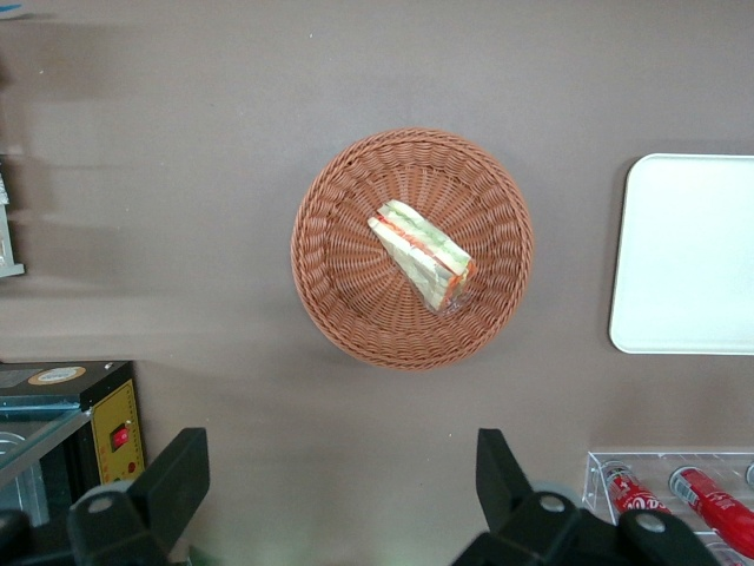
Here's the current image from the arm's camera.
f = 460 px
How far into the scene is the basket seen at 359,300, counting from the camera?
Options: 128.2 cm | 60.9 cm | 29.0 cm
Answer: 60.9 cm
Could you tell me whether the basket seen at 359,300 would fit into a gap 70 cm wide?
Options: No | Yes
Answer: Yes
